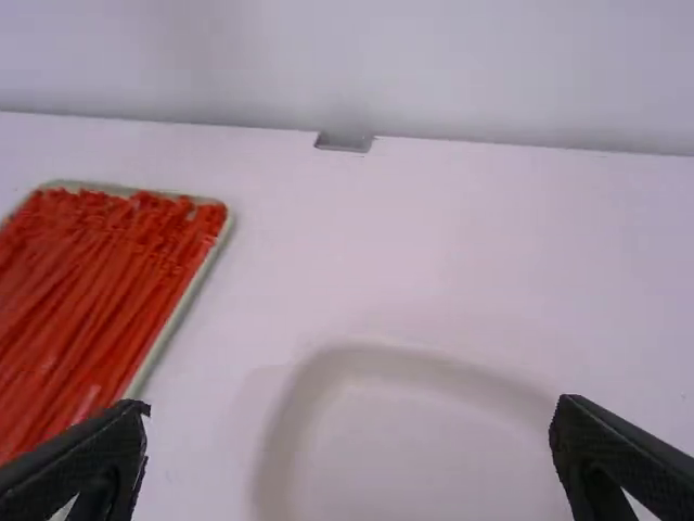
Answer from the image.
For the fingers to line up with the bowl near (401, 435), the hand should shift 34 millimeters to the right.
Moving straight along its axis, the tool tip reaches the level of the bowl near (401, 435) after 134 millimeters.
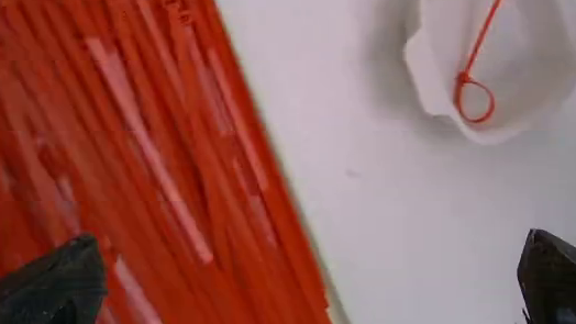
For the fingers to line up with the bowl near (549, 68), the hand should shift 228 millimeters to the right.
Moving straight along its axis, the tool tip reaches the level of the bowl near (549, 68) after 310 millimeters.
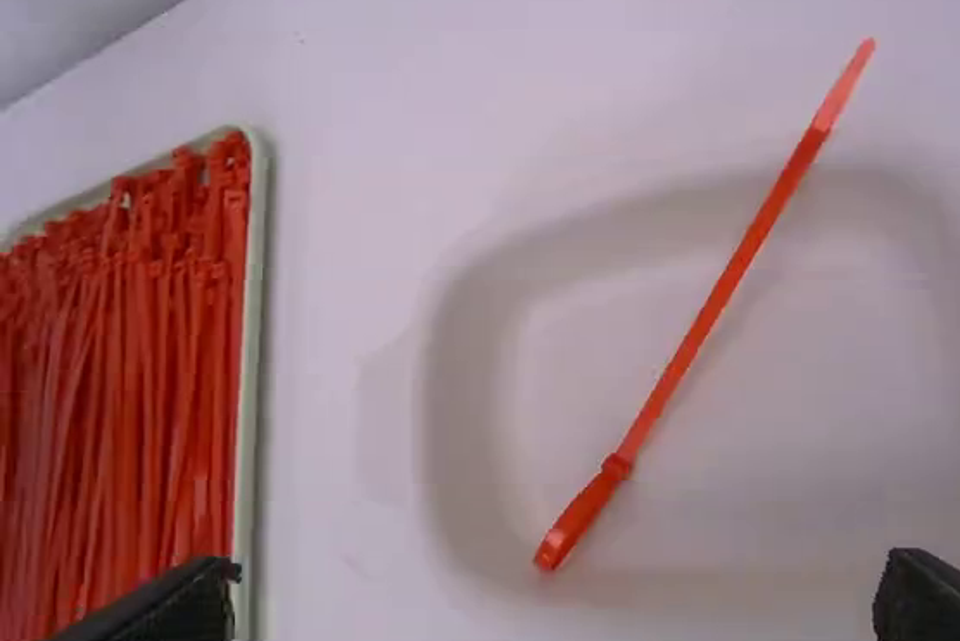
For the fingers to line up with the bowl near (501, 491), the hand should shift 22 millimeters to the left.
Moving straight along its axis, the tool tip reaches the level of the bowl near (501, 491) after 137 millimeters.
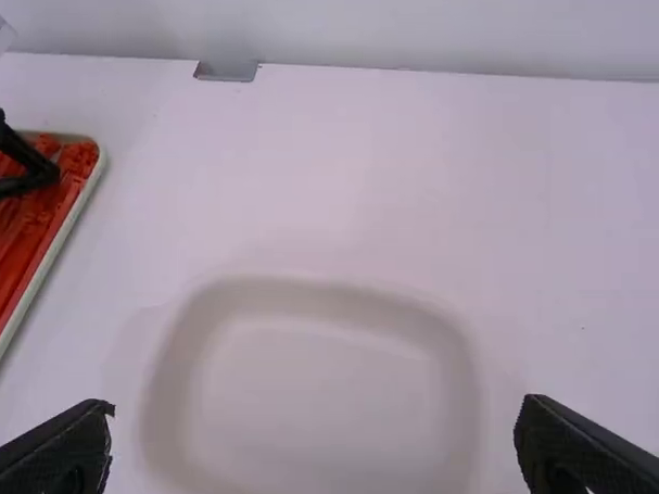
For the fingers to line up with the white dish near (312, 381), the hand should shift 2 millimeters to the left.
Moving straight along its axis, the tool tip reaches the level of the white dish near (312, 381) after 142 millimeters.
